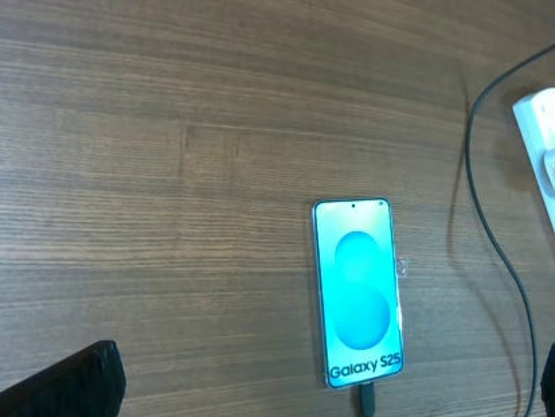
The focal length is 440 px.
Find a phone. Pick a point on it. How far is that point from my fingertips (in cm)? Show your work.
Where the fingertips would meet: pixel (335, 362), depth: about 9.5 cm
Phone: pixel (354, 226), depth: about 35.5 cm
Ahead = object depth - fingertip depth = 35.5 - 9.5 = 26.0 cm
Right of the fingertips: about 1.2 cm
Down from the fingertips: about -1.9 cm
Straight-line distance = sqrt(ahead^2 + right^2 + down^2) = sqrt(26.0^2 + 1.2^2 + (-1.9)^2) = 26.1 cm
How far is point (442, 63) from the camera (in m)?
0.423
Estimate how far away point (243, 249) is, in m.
0.322
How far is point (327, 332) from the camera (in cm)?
33.7
